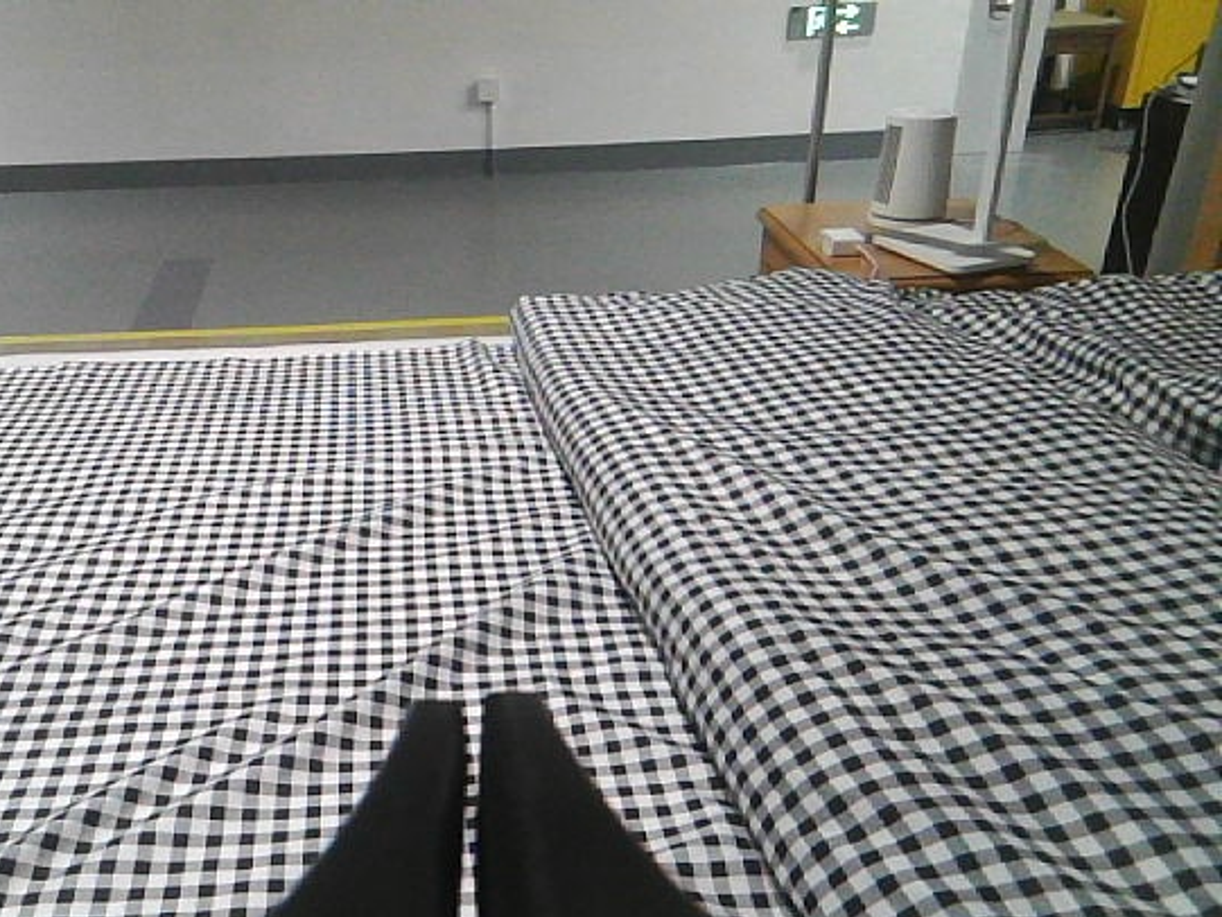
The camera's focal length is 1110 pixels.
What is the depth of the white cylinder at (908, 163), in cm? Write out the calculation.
Physical span ≈ 11.0 cm
Endpoints: (881, 159), (948, 169)
Apparent span = √((948 - 881)² + (169 - 159)²) = 68 px
Distance from the camera = focal length · physical span / apparent span = 1110 · 11.0 / 68 = 179.6 cm
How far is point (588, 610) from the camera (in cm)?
92.9
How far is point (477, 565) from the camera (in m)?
1.001
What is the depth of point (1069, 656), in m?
0.710
